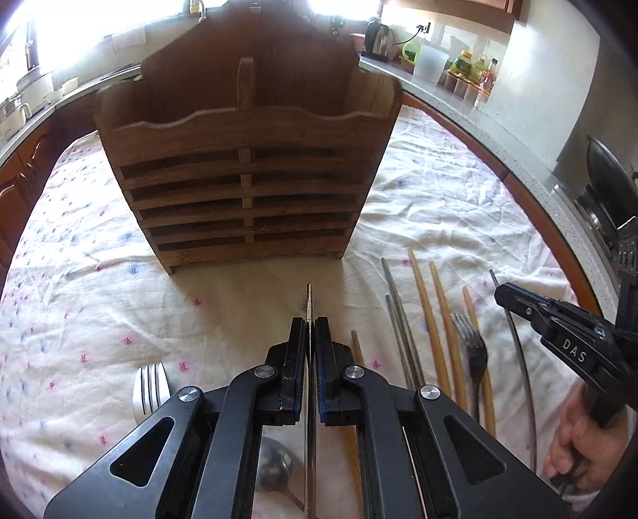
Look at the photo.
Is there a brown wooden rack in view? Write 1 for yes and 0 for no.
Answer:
1
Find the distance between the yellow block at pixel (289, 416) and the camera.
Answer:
The camera can't see the yellow block from here.
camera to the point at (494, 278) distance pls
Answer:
Around 20.2 centimeters.
